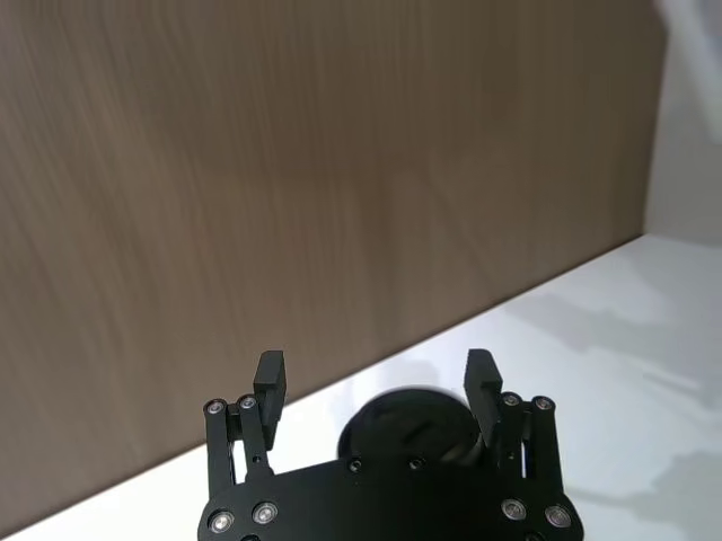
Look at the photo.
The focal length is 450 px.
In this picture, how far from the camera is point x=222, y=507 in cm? 11.0 centimetres
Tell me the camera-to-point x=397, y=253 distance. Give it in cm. 44.8 centimetres
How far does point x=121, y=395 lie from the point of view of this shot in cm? 35.2 centimetres
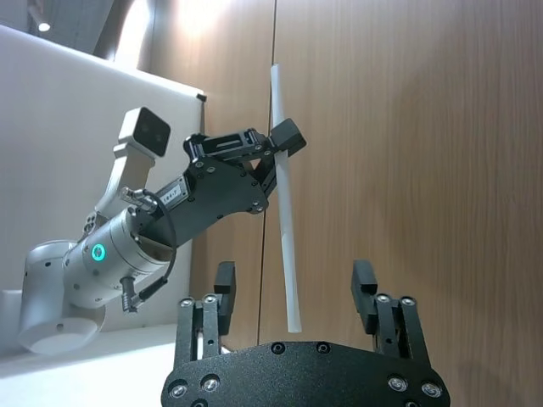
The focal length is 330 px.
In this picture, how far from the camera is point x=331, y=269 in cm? 53.1 centimetres
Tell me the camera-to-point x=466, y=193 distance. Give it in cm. 37.6 centimetres
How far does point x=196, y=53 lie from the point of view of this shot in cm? 104.4 centimetres
